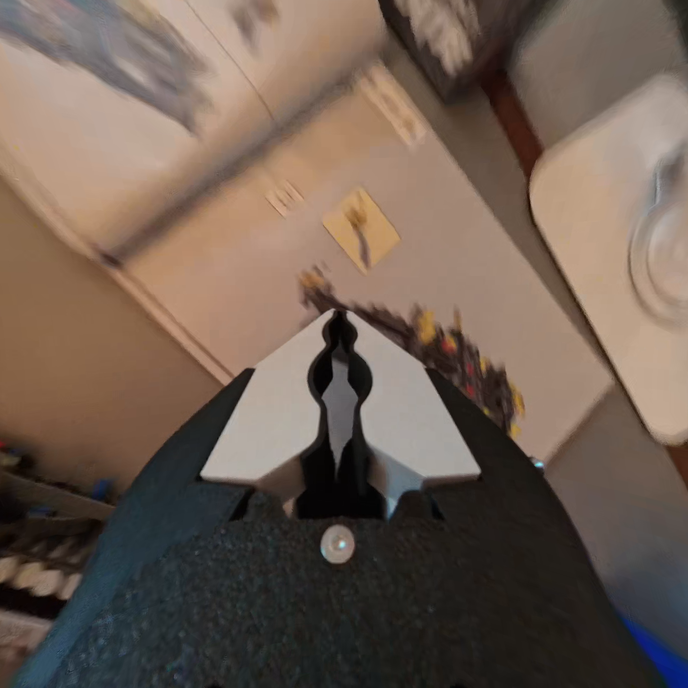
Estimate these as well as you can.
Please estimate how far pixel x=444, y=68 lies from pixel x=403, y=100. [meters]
Roughly 0.026 m

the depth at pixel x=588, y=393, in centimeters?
Roughly 20.6 cm

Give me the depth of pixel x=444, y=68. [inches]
Roughly 6.5 in

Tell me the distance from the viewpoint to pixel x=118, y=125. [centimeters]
Roughly 13.2 cm

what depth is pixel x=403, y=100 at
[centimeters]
Roughly 17.3 cm

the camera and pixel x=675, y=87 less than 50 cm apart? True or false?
True

